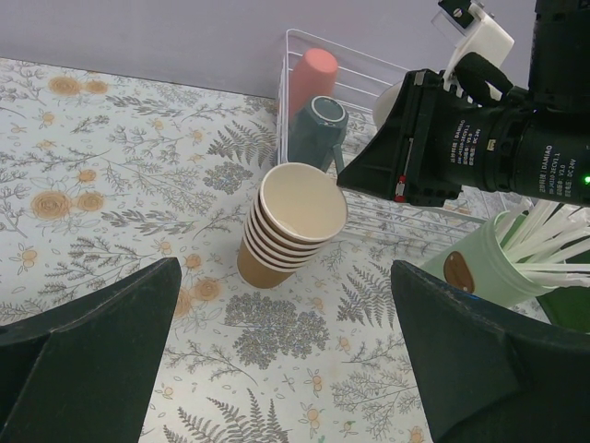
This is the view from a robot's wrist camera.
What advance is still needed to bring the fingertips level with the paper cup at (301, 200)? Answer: Approx. 166 mm
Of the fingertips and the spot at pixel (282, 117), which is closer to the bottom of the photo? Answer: The fingertips
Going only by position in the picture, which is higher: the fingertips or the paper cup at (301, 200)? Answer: The paper cup at (301, 200)
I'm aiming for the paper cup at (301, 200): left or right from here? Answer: Right
